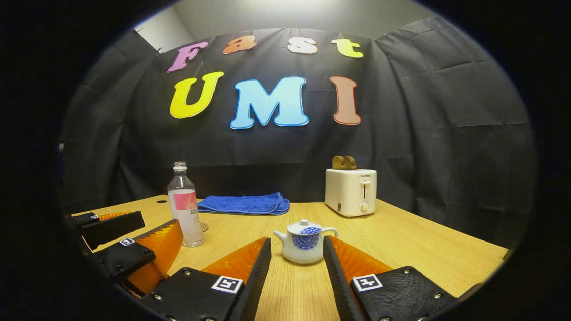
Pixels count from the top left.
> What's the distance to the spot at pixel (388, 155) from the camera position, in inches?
26.6
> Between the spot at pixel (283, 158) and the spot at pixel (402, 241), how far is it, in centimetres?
54.5
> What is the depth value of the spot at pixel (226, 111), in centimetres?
67.3
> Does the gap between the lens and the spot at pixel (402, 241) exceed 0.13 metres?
yes
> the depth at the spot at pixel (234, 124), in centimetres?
66.7
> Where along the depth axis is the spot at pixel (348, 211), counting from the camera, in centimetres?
43.3
